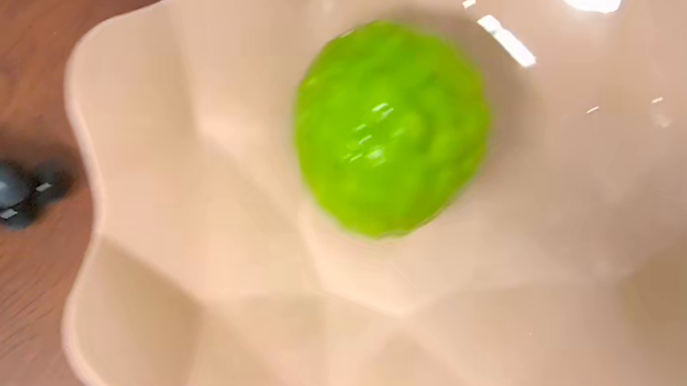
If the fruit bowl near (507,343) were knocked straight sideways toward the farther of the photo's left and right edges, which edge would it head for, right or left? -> Left
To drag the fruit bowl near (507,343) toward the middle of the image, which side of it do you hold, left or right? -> Left
